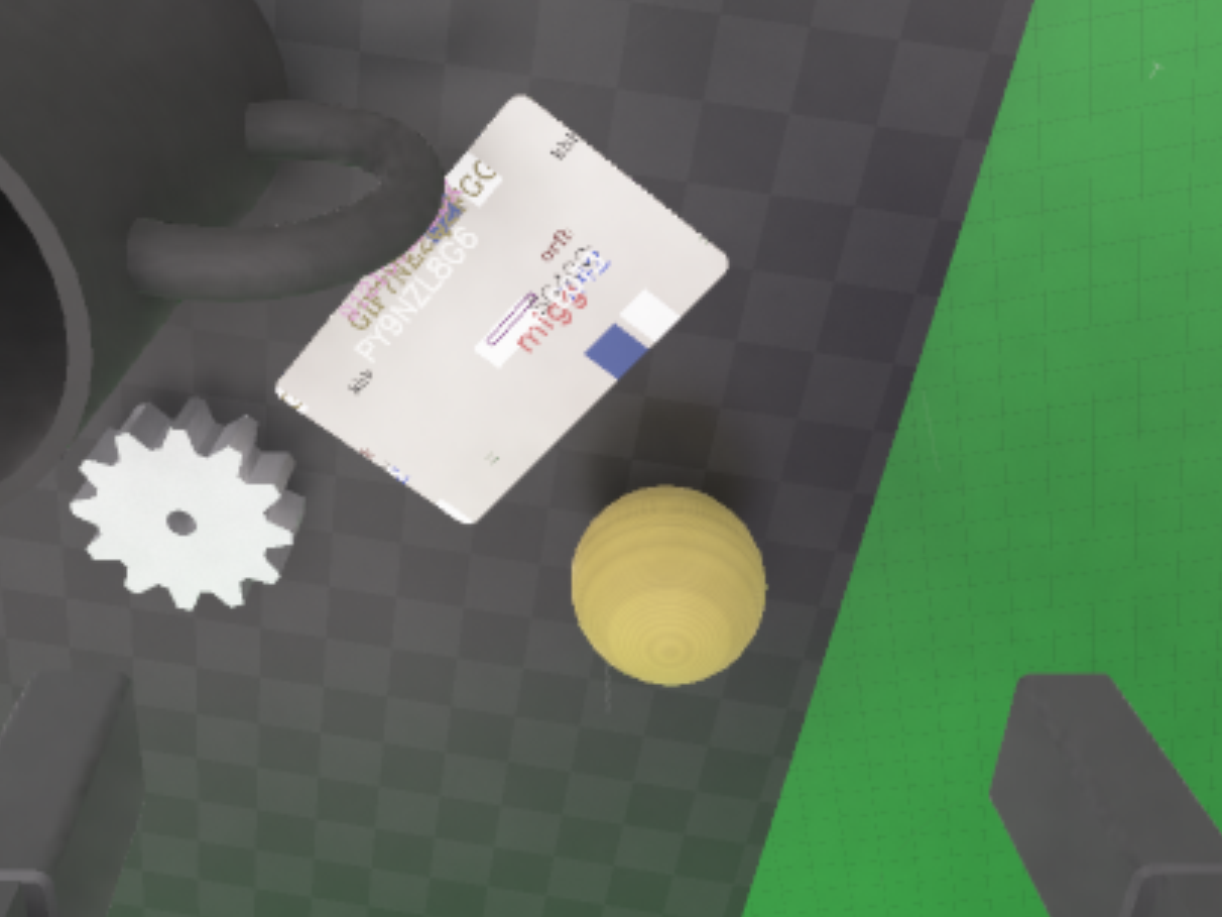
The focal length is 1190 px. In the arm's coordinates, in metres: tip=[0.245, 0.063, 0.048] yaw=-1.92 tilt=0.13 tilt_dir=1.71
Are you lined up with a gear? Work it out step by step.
Gear: at (189, 503)
Spot straight below the gripper: (610, 190)
Error right in the picture ≈ -0.085 m
Error up in the picture ≈ -0.073 m
Picture right, in the arm's axes = (cos(yaw), sin(yaw)) = (cos(-1.92), sin(-1.92)) = (-0.342, -0.940)
Picture up, in the arm's axes = (-sin(yaw), cos(yaw)) = (0.940, -0.342)
Move = error right × picture right + error up × picture up = -0.085 × (-0.342, -0.940) + (-0.073) × (0.940, -0.342) = (-0.040, 0.105) m
Goal = tip + move = (0.245, 0.063) + (-0.040, 0.105) = (0.205, 0.168) m
Length of the move = √((-0.040)² + 0.105²) = 0.112 m
Lined up (within 0.02 m)? 0.112 ≥ 0.02, so no
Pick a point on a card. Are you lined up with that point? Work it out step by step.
Card: at (500, 313)
Spot straight below the gripper: (610, 190)
Error right in the picture ≈ -0.020 m
Error up in the picture ≈ -0.027 m
Picture right, in the arm's axes = (cos(yaw), sin(yaw)) = (cos(-1.92), sin(-1.92)) = (-0.342, -0.940)
Picture up, in the arm's axes = (-sin(yaw), cos(yaw)) = (0.940, -0.342)
Move = error right × picture right + error up × picture up = -0.020 × (-0.342, -0.940) + (-0.027) × (0.940, -0.342) = (-0.019, 0.028) m
Goal = tip + move = (0.245, 0.063) + (-0.019, 0.028) = (0.226, 0.091) m
Length of the move = √((-0.019)² + 0.028²) = 0.034 m
Lined up (within 0.02 m)? 0.034 ≥ 0.02, so no
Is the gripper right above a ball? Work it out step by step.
Ball: at (669, 585)
Spot straight below the gripper: (610, 190)
Error right in the picture ≈ 0.016 m
Error up in the picture ≈ -0.065 m
Picture right, in the arm's axes = (cos(yaw), sin(yaw)) = (cos(-1.92), sin(-1.92)) = (-0.342, -0.940)
Picture up, in the arm's axes = (-sin(yaw), cos(yaw)) = (0.940, -0.342)
Move = error right × picture right + error up × picture up = 0.016 × (-0.342, -0.940) + (-0.065) × (0.940, -0.342) = (-0.067, 0.007) m
Goal = tip + move = (0.245, 0.063) + (-0.067, 0.007) = (0.178, 0.070) m
Length of the move = √((-0.067)² + 0.007²) = 0.067 m
Lined up (within 0.02 m)? 0.067 ≥ 0.02, so no
